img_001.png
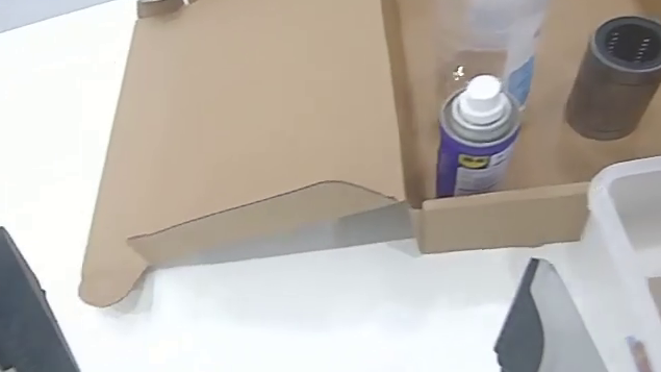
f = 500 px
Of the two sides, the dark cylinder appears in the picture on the right.
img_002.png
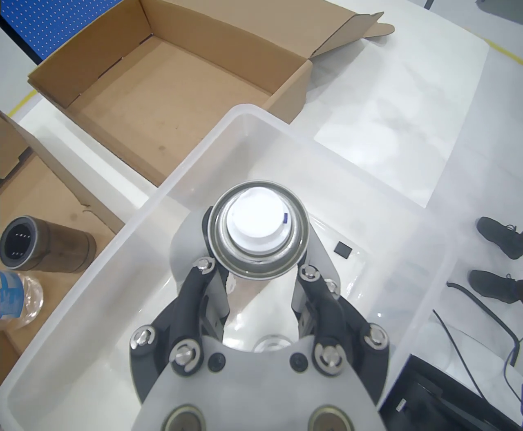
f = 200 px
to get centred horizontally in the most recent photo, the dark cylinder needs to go right.
